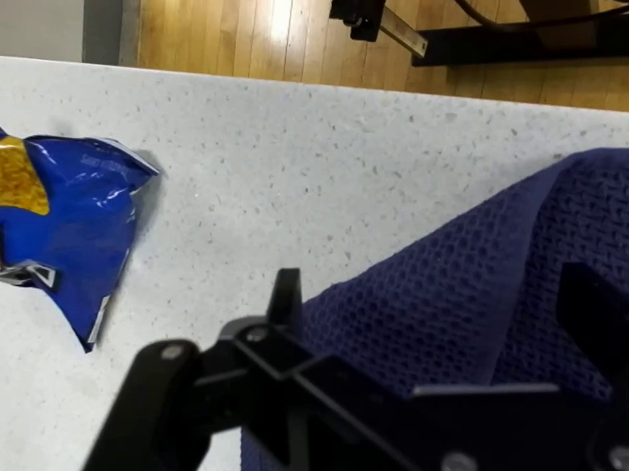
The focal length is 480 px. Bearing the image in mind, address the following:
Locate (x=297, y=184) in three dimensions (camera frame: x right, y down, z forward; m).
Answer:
(-0.008, -0.025, 0.230)

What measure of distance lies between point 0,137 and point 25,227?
48 mm

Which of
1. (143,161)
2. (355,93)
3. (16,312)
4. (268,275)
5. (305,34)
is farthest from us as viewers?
(305,34)

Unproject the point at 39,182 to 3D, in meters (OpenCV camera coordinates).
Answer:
(-0.140, -0.027, 0.252)

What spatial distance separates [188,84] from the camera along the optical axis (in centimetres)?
26.3

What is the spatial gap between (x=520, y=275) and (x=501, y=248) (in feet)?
0.035

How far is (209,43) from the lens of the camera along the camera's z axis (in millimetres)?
1465

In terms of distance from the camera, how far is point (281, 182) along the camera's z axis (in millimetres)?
236

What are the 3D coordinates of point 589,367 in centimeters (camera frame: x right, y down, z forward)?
(9.6, 4.6, 16.2)

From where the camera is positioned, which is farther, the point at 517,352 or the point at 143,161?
the point at 143,161

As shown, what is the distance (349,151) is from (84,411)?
0.278 metres

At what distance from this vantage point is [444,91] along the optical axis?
1.051 metres

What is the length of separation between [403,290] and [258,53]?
1.309 meters

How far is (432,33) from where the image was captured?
992 millimetres

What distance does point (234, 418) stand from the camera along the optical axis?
0.111 metres

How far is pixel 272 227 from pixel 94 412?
0.688 feet

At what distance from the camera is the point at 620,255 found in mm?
157

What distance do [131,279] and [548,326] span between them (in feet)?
0.793

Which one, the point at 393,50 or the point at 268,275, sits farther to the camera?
the point at 393,50

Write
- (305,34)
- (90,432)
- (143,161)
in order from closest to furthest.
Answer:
(143,161) → (90,432) → (305,34)

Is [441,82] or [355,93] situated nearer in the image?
[355,93]

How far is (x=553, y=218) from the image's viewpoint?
0.165 meters

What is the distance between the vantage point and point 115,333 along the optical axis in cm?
32.1
